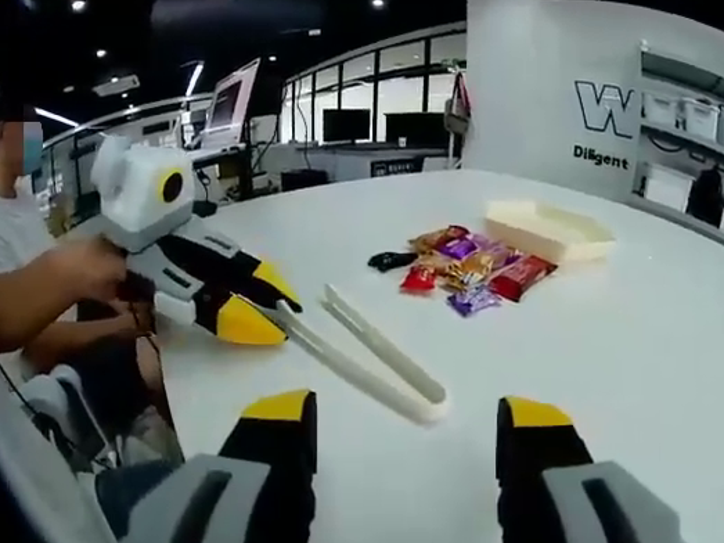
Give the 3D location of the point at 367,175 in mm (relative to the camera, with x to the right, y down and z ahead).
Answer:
(33, -758, 2219)

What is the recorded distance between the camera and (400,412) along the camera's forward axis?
0.472ft

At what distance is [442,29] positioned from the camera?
2.659m

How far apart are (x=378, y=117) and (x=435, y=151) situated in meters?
1.951

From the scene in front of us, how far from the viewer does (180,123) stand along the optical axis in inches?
173.36

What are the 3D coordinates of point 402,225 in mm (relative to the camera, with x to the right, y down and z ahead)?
(59, -69, 427)

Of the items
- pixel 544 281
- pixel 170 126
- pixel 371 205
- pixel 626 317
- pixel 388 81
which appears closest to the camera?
pixel 626 317

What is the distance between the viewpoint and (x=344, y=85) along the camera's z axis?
13.872 ft

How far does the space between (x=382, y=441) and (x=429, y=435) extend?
0.079 ft

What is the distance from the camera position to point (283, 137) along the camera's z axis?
5.330m

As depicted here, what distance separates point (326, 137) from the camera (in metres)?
2.580

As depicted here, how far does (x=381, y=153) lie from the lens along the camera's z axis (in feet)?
7.127

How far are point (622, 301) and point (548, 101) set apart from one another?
2.602 m

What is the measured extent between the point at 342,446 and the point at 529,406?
0.090m

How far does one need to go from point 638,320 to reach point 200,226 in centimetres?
41.3

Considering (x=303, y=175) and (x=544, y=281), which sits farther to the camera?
(x=303, y=175)

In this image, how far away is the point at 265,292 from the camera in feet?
0.712

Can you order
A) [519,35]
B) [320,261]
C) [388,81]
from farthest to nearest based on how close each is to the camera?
[388,81] → [519,35] → [320,261]

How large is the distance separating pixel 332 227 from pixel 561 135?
2546 millimetres

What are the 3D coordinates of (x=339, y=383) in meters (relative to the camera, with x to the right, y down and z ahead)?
(-0.014, 0.066, 0.165)

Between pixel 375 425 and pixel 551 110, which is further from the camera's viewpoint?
pixel 551 110

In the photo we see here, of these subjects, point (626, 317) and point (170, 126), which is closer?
point (626, 317)

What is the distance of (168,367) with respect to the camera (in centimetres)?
16.9
